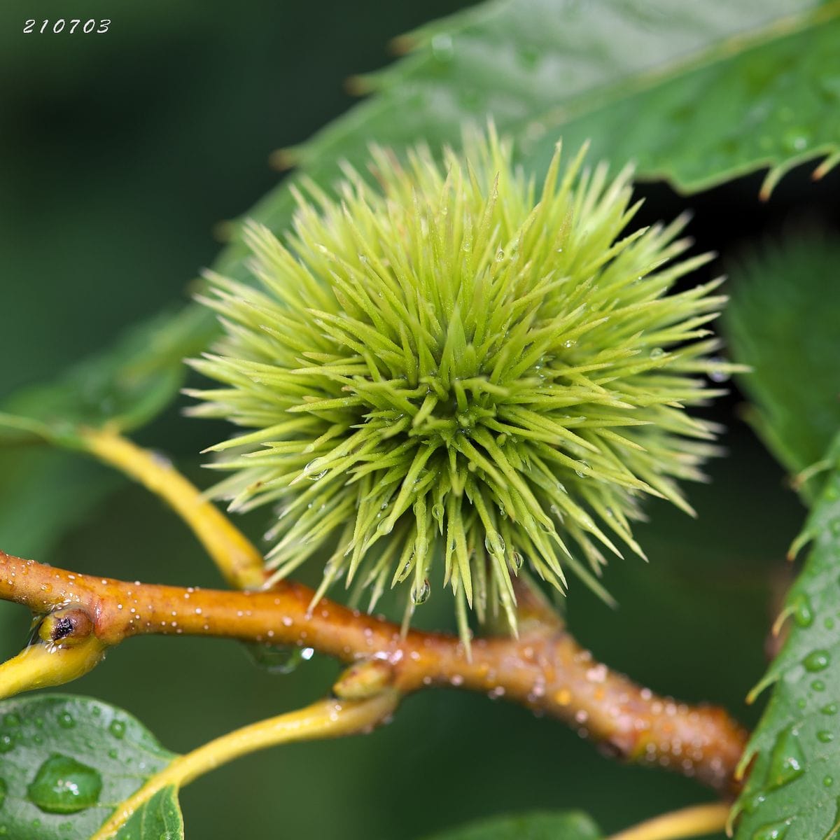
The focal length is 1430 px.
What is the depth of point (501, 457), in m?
0.103
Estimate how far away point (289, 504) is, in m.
0.112
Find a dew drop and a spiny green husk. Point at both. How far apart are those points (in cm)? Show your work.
Dew drop: pixel (64, 785), depth ≈ 10.5 cm
Spiny green husk: pixel (460, 376), depth ≈ 10.6 cm
Gap across the image ≈ 4.2 cm
Depth gap = 10.6 − 10.5 = 0.1 cm
Total distance = √(gap across the image² + depth gap²) = √(4.2² + 0.1²) = 4.2 cm
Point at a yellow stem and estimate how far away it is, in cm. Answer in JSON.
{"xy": [185, 505], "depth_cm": 11.8}
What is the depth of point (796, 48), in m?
0.130
